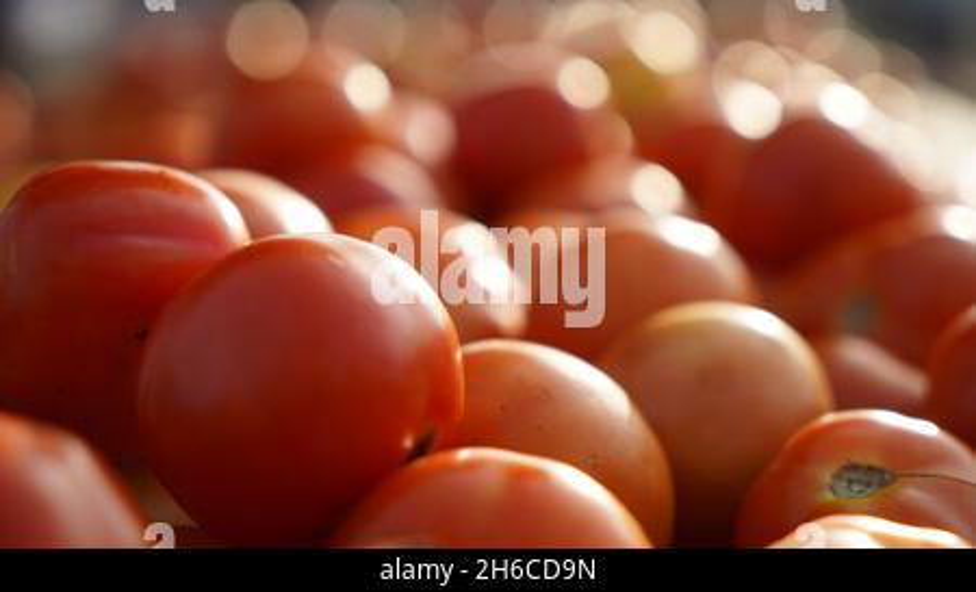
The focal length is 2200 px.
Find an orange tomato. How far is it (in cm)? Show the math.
Pixel: (296, 387)
Endpoints: (165, 486), (426, 287)
Size in pixels = √((426 - 165)² + (486 - 287)²) = 328 px
Physical size ≈ 6.0 cm
Distance from the camera = focal length × physical size / size in pixels = 2200 × 6.0 / 328 = 40.2 cm
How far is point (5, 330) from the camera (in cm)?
43.1
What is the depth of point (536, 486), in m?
0.385
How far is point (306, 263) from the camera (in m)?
0.409
